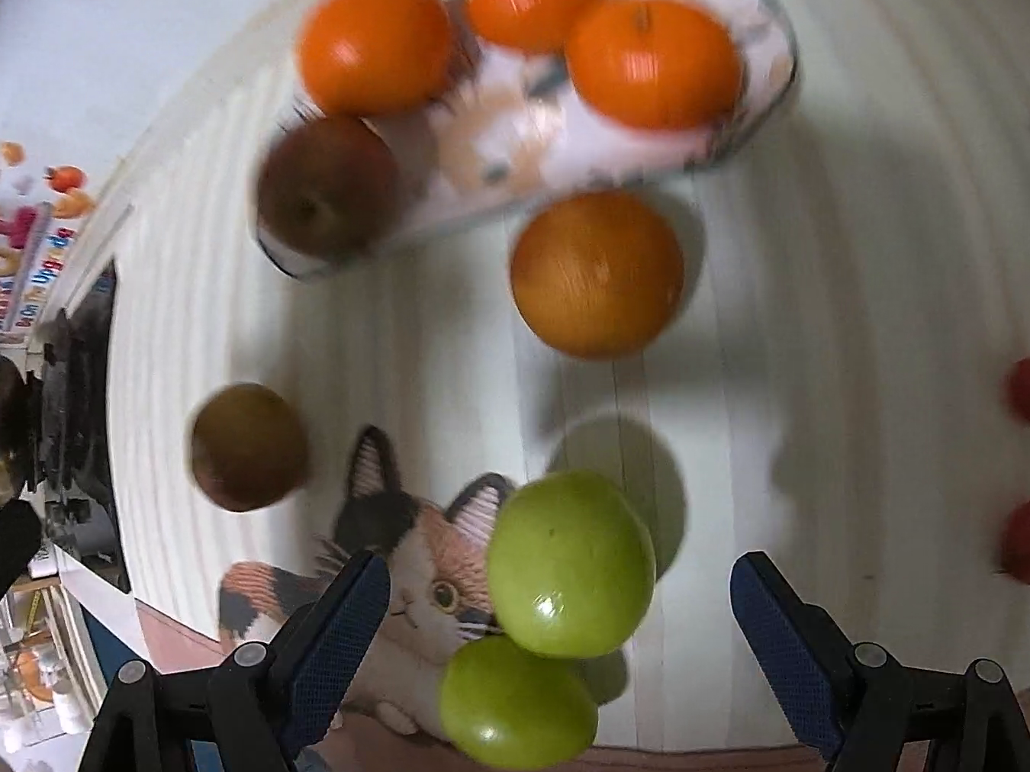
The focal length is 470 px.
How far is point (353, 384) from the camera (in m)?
0.213
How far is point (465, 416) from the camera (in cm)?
19.3
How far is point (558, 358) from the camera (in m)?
0.180
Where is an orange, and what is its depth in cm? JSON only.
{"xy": [597, 265], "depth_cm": 12.1}
